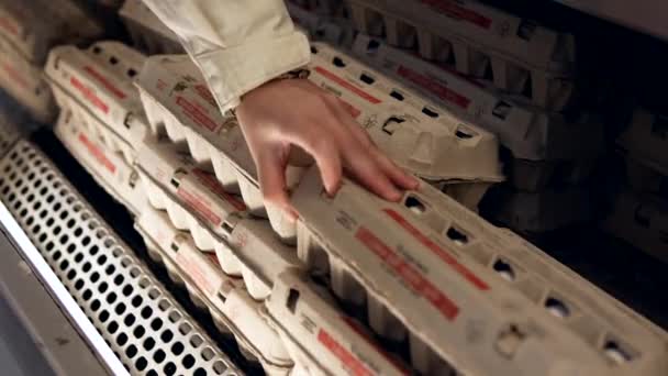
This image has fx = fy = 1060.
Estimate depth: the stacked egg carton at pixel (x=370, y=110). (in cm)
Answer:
89.7 centimetres
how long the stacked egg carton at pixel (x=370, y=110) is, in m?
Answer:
0.299 metres
